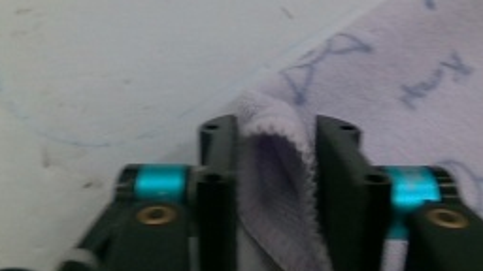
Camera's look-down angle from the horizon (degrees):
64
